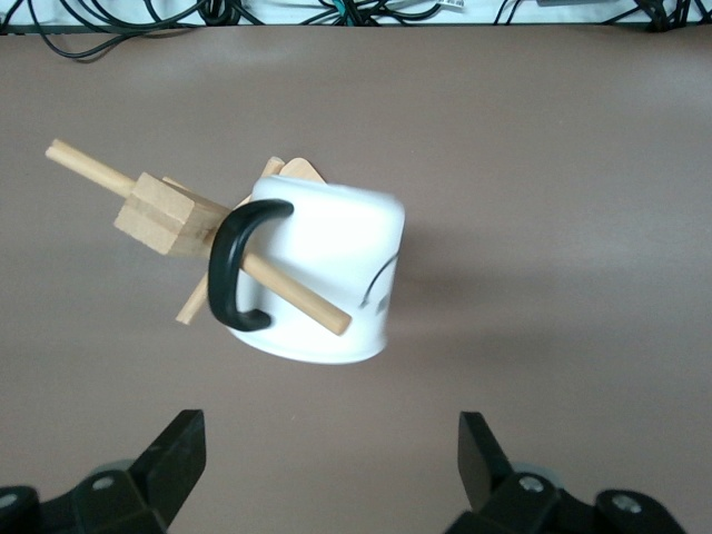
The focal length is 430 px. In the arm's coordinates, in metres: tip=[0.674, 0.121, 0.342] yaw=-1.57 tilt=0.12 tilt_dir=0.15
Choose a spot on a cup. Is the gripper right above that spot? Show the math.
Cup: at (332, 236)
Where the gripper would land: (357, 332)
Error right in the image ≈ -0.004 m
Error up in the image ≈ 0.082 m
Image right, in the arm's axes = (cos(yaw), sin(yaw)) = (cos(-1.57), sin(-1.57)) = (0.001, -1.000)
Image up, in the arm's axes = (-sin(yaw), cos(yaw)) = (1.000, 0.001)
Move = error right * image right + error up * image up = -0.004 * (0.001, -1.000) + 0.082 * (1.000, 0.001) = (0.082, 0.004) m
New position = tip + move = (0.674, 0.121) + (0.082, 0.004) = (0.756, 0.125) m
Length of the move = sqrt(0.082^2 + 0.004^2) = 0.082 m
Lined up (within 0.02 m)? 0.082 >= 0.02, so no
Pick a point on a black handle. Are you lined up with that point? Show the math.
Black handle: at (234, 234)
Where the gripper would land: (357, 332)
Error right in the image ≈ -0.043 m
Error up in the image ≈ 0.080 m
Image right, in the arm's axes = (cos(yaw), sin(yaw)) = (cos(-1.57), sin(-1.57)) = (0.001, -1.000)
Image up, in the arm's axes = (-sin(yaw), cos(yaw)) = (1.000, 0.001)
Move = error right * image right + error up * image up = -0.043 * (0.001, -1.000) + 0.080 * (1.000, 0.001) = (0.080, 0.043) m
New position = tip + move = (0.674, 0.121) + (0.080, 0.043) = (0.754, 0.164) m
Length of the move = sqrt(0.080^2 + 0.043^2) = 0.091 m
Lined up (within 0.02 m)? 0.091 >= 0.02, so no
